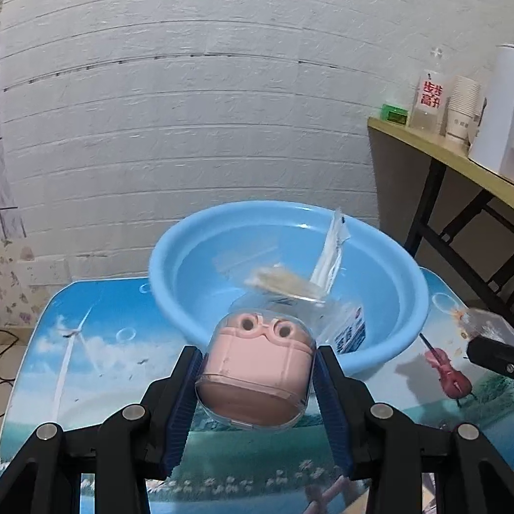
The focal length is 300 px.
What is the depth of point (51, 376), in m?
0.24
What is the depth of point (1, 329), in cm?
80.5
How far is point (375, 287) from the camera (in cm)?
32.1
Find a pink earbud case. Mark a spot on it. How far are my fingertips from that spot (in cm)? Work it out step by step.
Where the fingertips would meet: pixel (257, 355), depth: about 13.1 cm
Pink earbud case: pixel (254, 381), depth: about 9.5 cm
Ahead = object depth - fingertip depth = 9.5 - 13.1 = -3.6 cm
Right of the fingertips: about -0.1 cm
Down from the fingertips: about 0.0 cm
Distance = sqrt(ahead^2 + right^2 + down^2) = sqrt((-3.6)^2 + (-0.1)^2 + 0.0^2) = 3.6 cm
